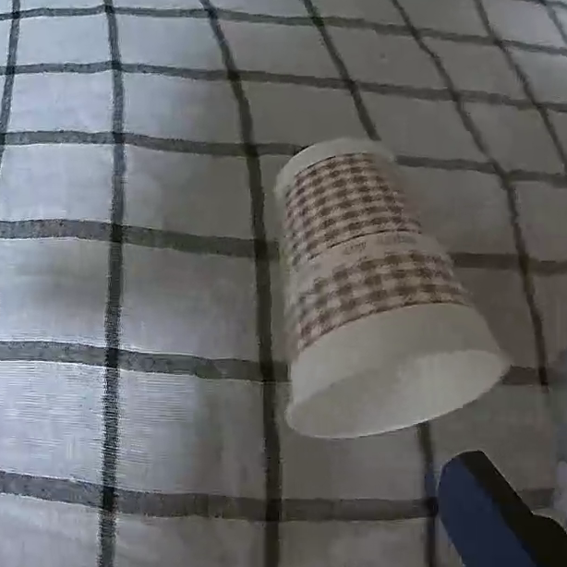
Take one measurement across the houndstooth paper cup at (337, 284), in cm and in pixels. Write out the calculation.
Physical size: about 10.4 cm
Edge pixels: (277, 179), (416, 423)
Apparent size = sqrt((416 - 277)^2 + (423 - 179)^2) = 281 px
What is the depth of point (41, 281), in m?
0.23
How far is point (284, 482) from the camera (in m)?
0.20
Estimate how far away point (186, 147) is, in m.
0.26
